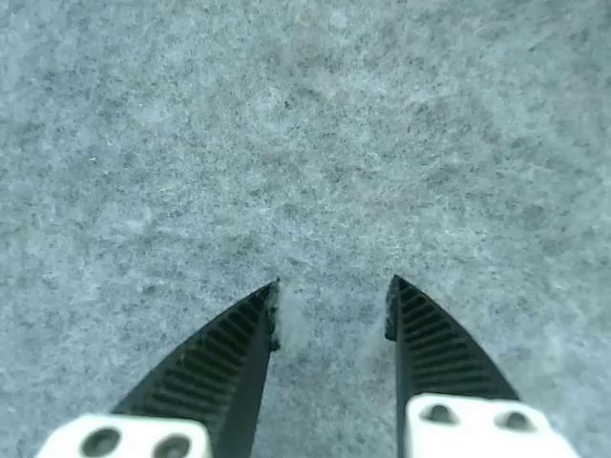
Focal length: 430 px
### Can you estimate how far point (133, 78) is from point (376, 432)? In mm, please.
138 mm.

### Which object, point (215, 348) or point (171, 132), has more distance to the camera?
Point (171, 132).

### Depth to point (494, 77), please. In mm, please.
129 mm.

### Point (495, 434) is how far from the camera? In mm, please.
70 mm.

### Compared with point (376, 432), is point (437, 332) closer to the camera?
Yes.

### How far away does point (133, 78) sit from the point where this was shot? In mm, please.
146 mm.

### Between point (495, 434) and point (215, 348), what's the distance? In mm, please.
60 mm.

